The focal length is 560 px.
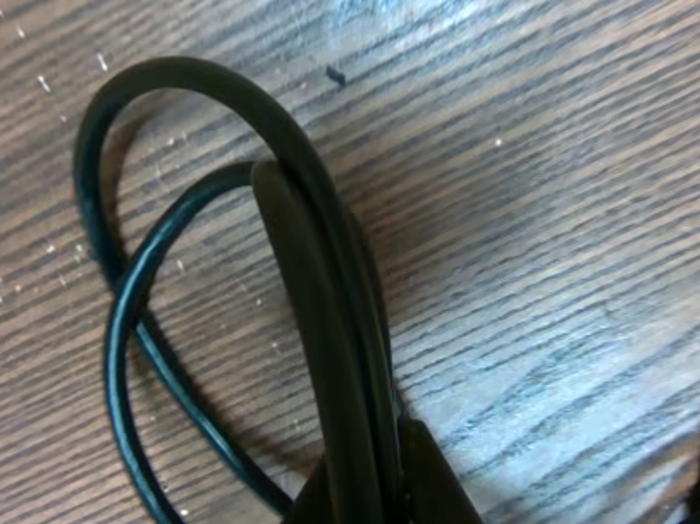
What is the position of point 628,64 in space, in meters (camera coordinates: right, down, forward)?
(0.054, -0.039, 0.104)

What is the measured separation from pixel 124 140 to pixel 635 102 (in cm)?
10.3

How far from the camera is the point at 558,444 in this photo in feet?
0.410

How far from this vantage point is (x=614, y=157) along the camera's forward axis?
0.108m

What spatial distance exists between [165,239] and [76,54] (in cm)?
4.0

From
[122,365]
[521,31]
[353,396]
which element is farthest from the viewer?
[122,365]

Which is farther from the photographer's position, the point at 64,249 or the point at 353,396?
the point at 64,249

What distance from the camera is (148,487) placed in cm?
13.4

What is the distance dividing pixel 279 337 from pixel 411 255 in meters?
0.034

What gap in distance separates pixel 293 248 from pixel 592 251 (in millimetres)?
70

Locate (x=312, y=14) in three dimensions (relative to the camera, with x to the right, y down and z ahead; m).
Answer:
(-0.007, -0.048, 0.107)

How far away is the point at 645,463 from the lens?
0.124m

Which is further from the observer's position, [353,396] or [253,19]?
[253,19]

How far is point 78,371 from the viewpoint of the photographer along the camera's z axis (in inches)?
5.17

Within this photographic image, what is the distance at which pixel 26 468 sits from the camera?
0.456ft

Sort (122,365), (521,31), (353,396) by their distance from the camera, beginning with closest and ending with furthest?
(353,396), (521,31), (122,365)

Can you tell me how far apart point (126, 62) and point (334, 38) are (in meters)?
0.042

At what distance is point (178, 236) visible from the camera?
12.1 centimetres

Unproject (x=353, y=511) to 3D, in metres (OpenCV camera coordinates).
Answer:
(0.000, 0.028, 0.064)

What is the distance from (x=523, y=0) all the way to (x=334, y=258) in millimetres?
66

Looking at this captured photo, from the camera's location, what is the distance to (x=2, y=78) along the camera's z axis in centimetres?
11.6

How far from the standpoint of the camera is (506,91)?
0.352 ft

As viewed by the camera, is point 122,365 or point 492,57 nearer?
point 492,57
